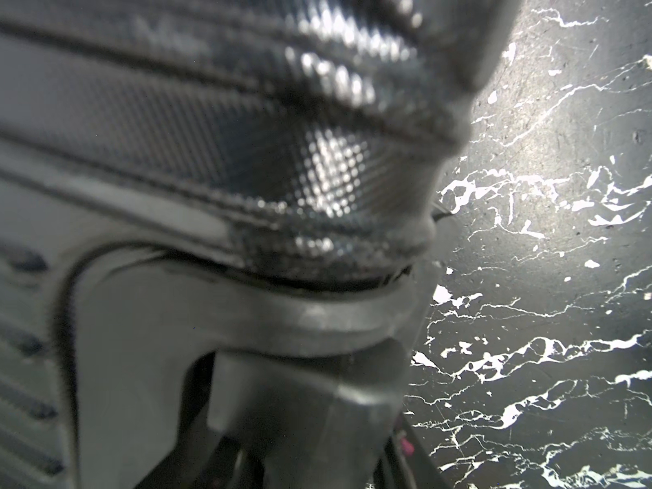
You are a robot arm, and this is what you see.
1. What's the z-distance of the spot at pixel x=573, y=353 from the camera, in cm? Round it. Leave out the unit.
25
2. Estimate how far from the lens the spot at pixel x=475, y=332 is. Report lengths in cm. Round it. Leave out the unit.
27
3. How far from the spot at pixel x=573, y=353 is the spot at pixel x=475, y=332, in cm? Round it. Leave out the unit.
8
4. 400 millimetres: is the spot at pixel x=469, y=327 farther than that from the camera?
no
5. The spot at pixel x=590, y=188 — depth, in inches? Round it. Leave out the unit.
9
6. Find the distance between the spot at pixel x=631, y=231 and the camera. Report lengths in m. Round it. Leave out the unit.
0.22
